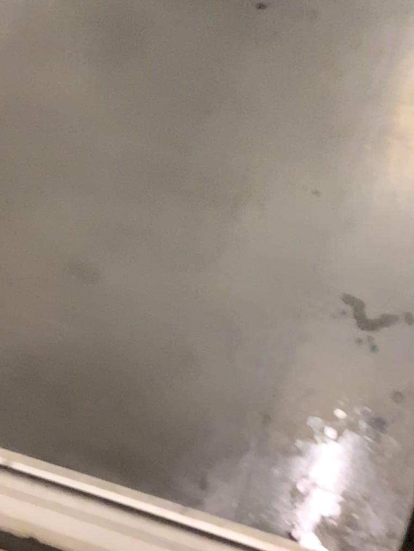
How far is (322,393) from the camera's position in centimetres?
136

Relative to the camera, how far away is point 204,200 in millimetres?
1609

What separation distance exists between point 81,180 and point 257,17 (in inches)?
23.0

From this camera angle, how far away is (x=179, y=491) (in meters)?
1.28

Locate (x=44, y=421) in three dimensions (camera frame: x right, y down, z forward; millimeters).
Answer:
(-252, 226, 1360)

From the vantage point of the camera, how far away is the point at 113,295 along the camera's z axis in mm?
1492

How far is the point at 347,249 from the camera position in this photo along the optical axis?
152 cm

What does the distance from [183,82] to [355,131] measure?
374mm

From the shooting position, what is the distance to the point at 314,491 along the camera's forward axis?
1270 millimetres

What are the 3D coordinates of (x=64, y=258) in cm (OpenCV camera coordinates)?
(-25, -3, 155)

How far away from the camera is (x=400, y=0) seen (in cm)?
192

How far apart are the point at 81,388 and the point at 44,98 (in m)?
0.70

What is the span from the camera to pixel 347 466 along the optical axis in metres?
1.29

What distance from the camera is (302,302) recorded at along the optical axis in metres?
1.46

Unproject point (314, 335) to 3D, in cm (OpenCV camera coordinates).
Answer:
(17, 10, 142)
